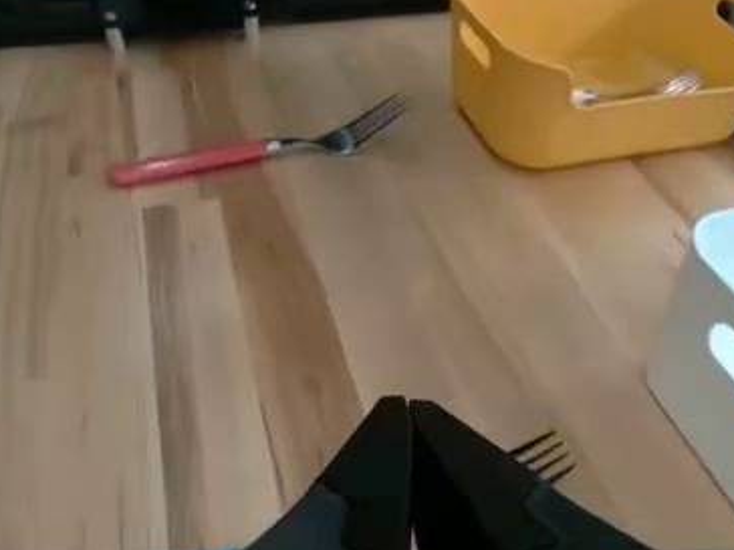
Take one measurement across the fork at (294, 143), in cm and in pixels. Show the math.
Physical size ≈ 18.5 cm
Edge pixels: (123, 187), (393, 119)
Apparent size = √((393 − 123)² + (187 − 119)²) = 278 px
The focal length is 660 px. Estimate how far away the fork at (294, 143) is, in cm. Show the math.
Distance = focal length × physical size / apparent size = 660 × 18.5 / 278 = 43.9 cm
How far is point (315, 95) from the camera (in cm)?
47.3
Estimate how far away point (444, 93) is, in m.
0.48
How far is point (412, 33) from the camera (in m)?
0.55
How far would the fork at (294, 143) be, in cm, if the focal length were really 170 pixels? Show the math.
Distance = focal length × physical size / apparent size = 170 × 18.5 / 278 = 11.3 cm
